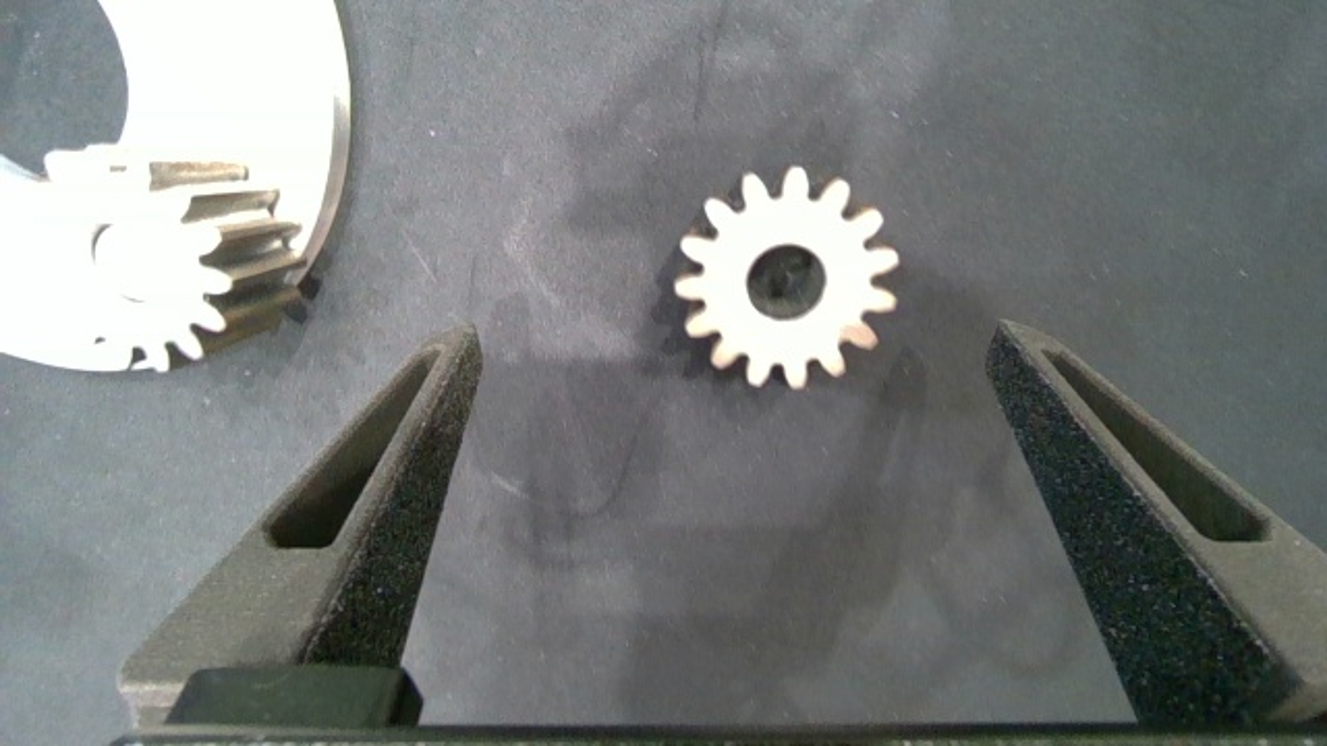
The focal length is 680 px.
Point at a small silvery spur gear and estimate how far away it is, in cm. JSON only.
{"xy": [784, 293], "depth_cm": 15.0}
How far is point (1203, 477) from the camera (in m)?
0.086
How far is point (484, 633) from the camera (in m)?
0.189
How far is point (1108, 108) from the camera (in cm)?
13.5
